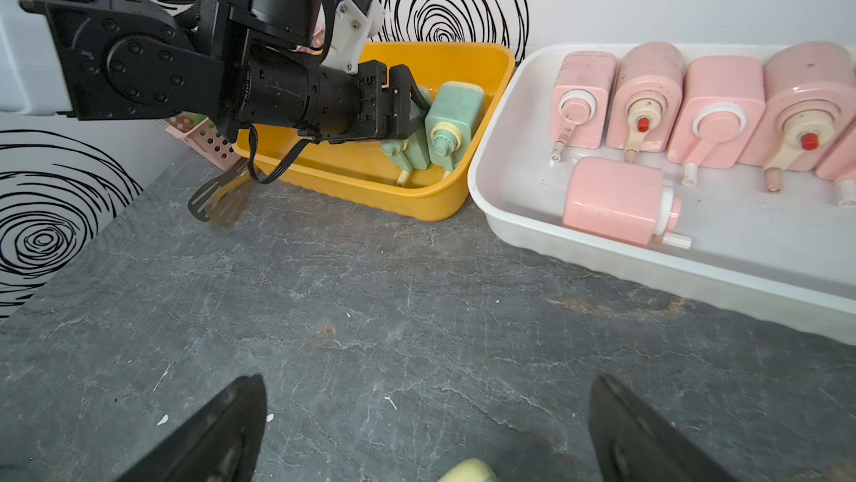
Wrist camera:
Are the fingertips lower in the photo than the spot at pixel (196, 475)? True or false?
False.
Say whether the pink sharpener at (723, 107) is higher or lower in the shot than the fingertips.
Higher.
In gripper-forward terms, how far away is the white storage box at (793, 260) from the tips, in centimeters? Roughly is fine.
16 centimeters.
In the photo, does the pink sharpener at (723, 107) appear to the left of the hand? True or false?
False.
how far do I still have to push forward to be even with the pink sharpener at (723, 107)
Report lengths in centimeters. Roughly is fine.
22 centimeters.
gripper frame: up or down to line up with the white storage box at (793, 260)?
Down.
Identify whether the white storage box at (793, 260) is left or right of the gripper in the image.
Right.
